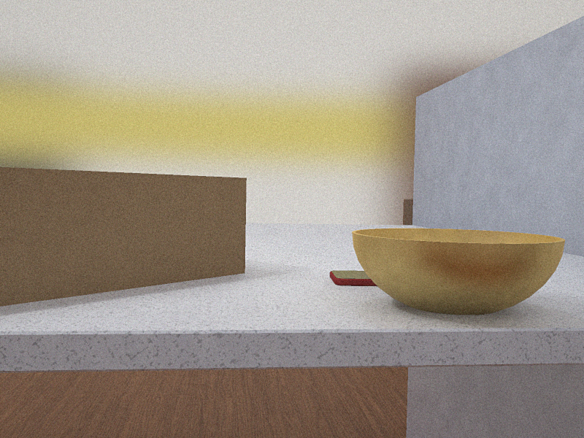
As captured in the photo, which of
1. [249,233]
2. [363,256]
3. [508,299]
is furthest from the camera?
[249,233]

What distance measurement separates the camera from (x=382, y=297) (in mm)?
596

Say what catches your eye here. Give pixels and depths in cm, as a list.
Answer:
- bowl [457,266]: 46.7 cm

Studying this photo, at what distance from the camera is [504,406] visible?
133.7cm

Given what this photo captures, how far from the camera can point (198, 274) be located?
0.691 m

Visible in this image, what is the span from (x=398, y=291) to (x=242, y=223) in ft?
0.931

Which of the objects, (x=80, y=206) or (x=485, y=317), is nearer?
(x=485, y=317)

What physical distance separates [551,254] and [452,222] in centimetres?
118.9

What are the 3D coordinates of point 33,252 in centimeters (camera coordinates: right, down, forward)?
(-23.2, 3.0, 53.4)

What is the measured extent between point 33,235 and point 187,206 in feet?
0.597

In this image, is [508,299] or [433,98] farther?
[433,98]

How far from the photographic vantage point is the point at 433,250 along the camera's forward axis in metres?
0.470

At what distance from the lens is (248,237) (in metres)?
1.326

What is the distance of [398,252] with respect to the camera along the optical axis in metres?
0.486

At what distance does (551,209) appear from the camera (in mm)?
1155

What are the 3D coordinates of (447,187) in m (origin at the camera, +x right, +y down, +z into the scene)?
(0.443, -0.088, 1.692)

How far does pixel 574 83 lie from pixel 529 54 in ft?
0.627

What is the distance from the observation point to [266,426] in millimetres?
2133
